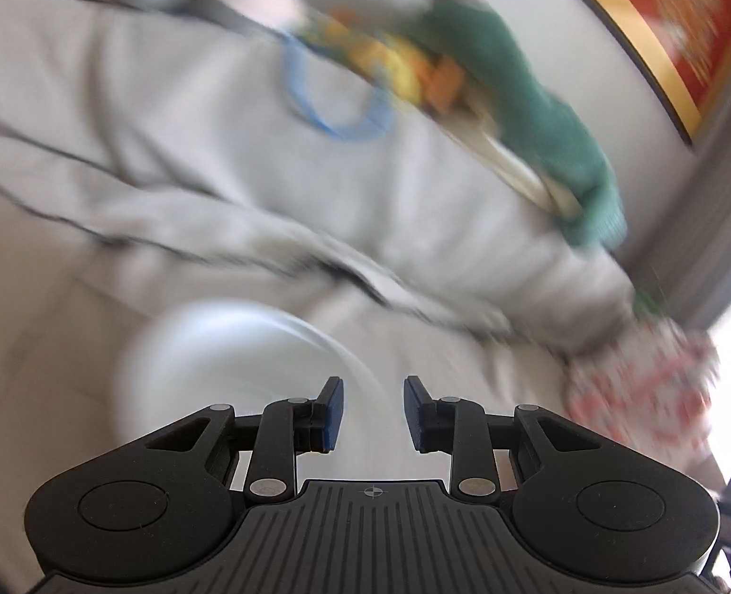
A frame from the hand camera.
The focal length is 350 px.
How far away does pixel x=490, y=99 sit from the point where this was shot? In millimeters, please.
That's 462 mm.
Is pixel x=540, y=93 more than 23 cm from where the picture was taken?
Yes.
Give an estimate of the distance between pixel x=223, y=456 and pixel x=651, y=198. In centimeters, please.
~131.3 cm
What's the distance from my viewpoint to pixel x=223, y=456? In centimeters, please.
It's about 7.7 cm away.
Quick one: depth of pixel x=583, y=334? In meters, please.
Maybe 0.760 m.
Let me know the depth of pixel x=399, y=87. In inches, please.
Pixel x=399, y=87 sits about 17.4 in away.
